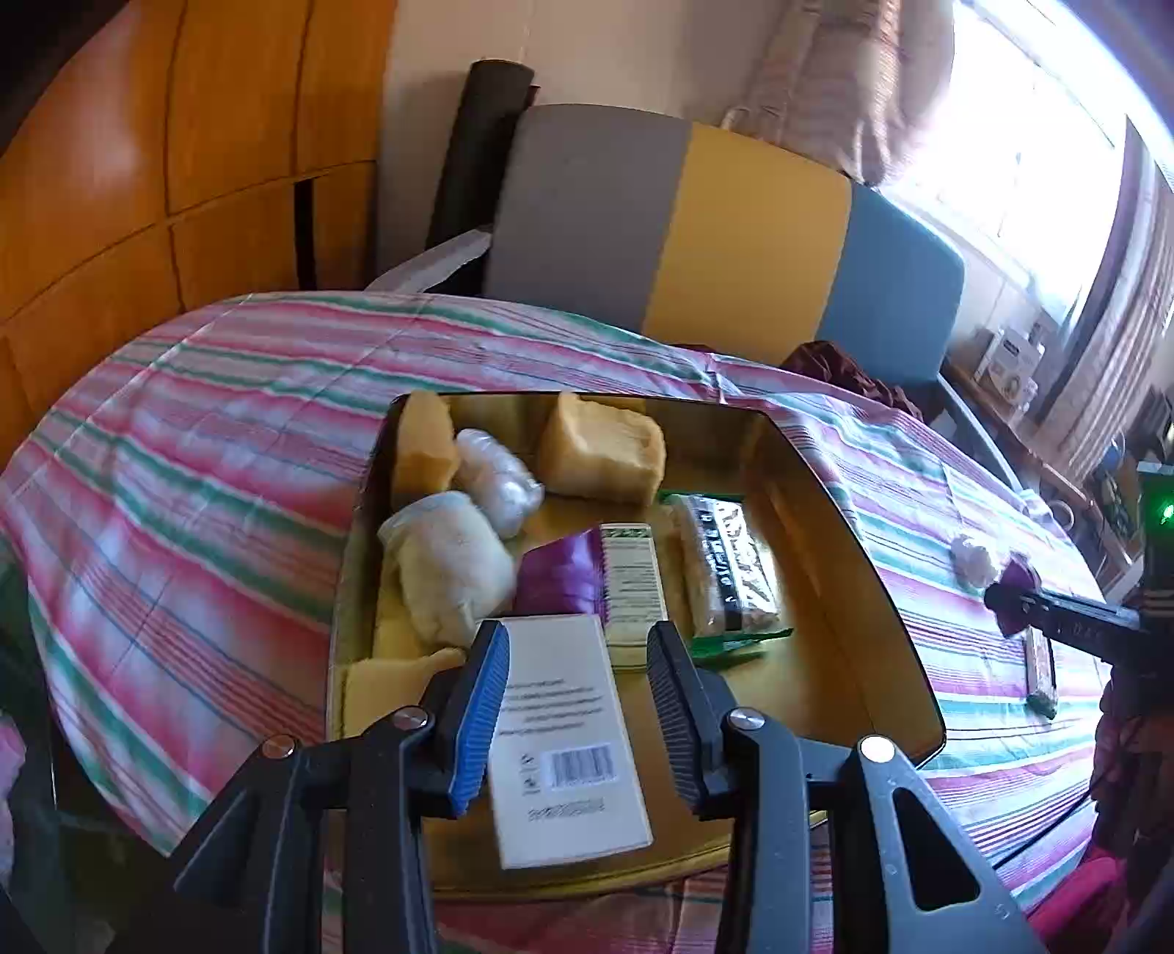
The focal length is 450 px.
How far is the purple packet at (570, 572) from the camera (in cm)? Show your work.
Real size ≈ 4.1 cm
Edges: (520, 569), (602, 574)
Size in pixels = √((602 - 520)² + (574 - 569)²) = 82 px
Depth = focal length × real size / size in pixels = 450 × 4.1 / 82 = 22.5 cm
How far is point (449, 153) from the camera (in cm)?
82.0
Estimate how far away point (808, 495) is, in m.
0.28
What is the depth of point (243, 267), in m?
0.67
